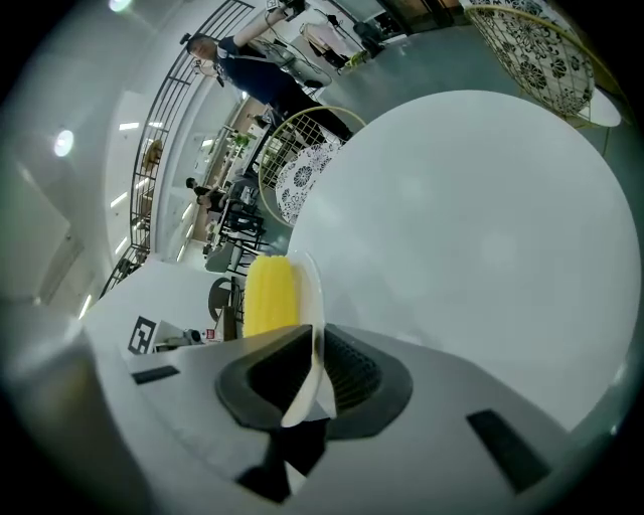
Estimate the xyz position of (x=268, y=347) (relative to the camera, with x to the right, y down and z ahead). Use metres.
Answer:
(-0.027, 0.048, 0.069)

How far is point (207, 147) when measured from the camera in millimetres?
3004

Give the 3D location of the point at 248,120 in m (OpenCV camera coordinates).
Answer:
(-2.052, -3.790, 3.221)

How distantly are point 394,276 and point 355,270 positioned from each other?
53 mm

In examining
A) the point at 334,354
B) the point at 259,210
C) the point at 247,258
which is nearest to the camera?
the point at 334,354

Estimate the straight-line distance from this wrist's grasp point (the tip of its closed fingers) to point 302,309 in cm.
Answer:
2.1

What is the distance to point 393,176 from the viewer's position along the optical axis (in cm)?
18.1

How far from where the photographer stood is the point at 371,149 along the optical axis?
0.218 metres

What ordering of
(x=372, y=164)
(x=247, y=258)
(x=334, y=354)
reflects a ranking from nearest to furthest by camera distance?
(x=334, y=354) → (x=372, y=164) → (x=247, y=258)

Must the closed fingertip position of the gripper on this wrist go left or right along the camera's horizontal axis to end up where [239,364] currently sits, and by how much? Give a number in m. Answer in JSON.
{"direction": "left", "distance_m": 0.027}

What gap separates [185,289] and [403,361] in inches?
145.56

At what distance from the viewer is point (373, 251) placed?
183mm

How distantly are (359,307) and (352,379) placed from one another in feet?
0.365

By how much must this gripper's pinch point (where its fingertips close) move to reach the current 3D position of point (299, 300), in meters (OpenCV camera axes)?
(-0.012, -0.013, 0.022)

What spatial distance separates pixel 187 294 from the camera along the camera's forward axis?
7.805ft

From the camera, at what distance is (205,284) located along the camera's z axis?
110.96 inches

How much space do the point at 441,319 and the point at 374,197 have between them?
0.167 m

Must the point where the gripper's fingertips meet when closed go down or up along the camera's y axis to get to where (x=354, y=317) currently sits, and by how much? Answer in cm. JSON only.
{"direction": "down", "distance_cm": 2.6}

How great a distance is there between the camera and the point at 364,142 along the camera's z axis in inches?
9.13

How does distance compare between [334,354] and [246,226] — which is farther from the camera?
[246,226]

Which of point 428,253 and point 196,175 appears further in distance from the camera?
point 196,175

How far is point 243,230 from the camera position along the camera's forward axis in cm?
275.9

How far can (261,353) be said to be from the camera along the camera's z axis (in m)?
0.063

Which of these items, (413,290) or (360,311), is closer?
(413,290)

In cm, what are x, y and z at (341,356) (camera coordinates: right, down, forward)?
(1.3, 6.2, 8.2)

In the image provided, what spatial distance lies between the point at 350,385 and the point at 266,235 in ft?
8.295

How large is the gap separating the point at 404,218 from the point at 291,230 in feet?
5.547
